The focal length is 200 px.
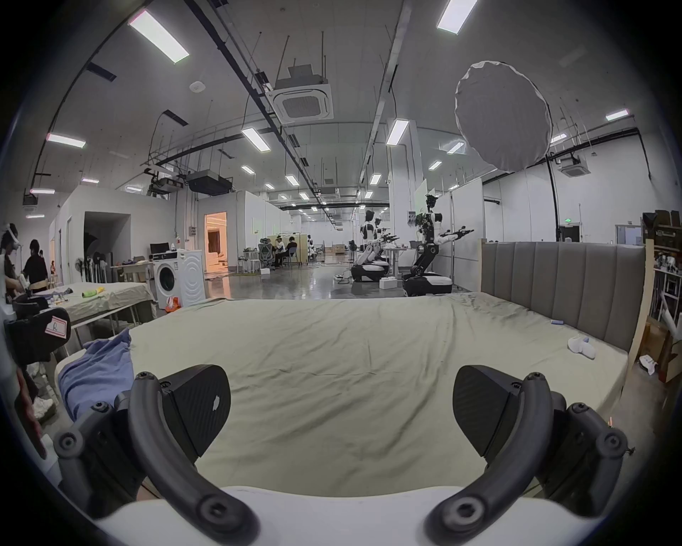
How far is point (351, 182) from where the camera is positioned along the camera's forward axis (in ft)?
29.949

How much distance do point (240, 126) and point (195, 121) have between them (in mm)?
1681

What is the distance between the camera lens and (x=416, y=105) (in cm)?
465.8

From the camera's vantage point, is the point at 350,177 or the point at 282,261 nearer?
the point at 282,261

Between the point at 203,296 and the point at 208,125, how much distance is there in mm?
6212

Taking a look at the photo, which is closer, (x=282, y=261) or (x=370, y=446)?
(x=370, y=446)

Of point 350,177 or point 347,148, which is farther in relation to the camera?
point 350,177

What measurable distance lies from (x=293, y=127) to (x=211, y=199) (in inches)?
174.14

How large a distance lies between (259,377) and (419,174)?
724.8cm

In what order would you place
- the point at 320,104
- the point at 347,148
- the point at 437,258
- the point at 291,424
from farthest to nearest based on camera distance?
the point at 347,148 > the point at 437,258 > the point at 320,104 > the point at 291,424

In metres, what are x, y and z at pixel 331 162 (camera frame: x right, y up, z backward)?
(-0.436, 5.346, -8.833)

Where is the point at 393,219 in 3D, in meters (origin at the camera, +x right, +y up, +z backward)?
(1.744, 1.798, -6.397)

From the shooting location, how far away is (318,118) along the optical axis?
3.165 m

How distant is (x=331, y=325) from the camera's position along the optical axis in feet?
2.667

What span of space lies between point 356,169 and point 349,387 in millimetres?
9942

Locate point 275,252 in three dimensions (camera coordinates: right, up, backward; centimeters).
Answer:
(-246.3, 77.7, -733.4)

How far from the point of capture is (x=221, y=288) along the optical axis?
4.132 meters

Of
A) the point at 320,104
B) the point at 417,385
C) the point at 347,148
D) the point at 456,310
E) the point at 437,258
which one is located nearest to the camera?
the point at 417,385

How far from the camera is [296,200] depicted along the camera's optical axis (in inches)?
351.34

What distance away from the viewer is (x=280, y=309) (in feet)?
3.458

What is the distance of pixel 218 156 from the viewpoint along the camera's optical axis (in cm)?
677.0

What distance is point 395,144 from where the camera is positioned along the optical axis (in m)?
4.568

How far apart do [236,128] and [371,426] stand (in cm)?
807.3
